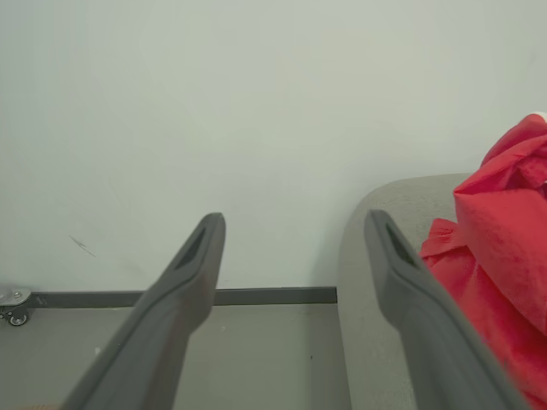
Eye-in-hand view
quick q: the spot at (x=461, y=18) under 1 m from the cam? Reply YES or NO. YES
Need to know the nearer one: the spot at (x=60, y=268) or the spot at (x=277, y=118). the spot at (x=277, y=118)
Kindly provide the distance between the spot at (x=60, y=268) and the spot at (x=349, y=33). 0.714 m
dist the spot at (x=384, y=376) to the spot at (x=396, y=151)? 0.367 m
Which is the more faraway one, the spot at (x=530, y=197) or the spot at (x=349, y=33)? the spot at (x=349, y=33)
